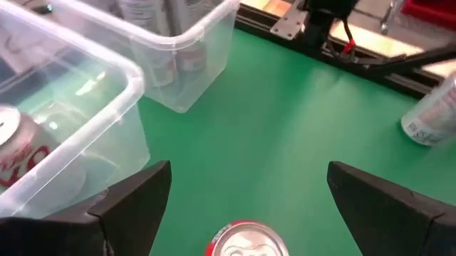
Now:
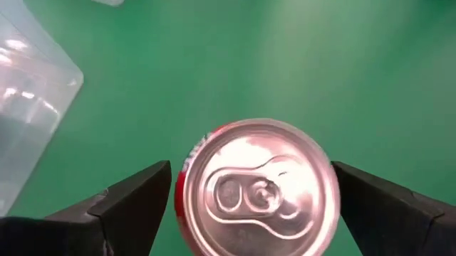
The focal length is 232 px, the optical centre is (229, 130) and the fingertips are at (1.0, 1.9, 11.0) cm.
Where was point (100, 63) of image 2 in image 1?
[163, 149]
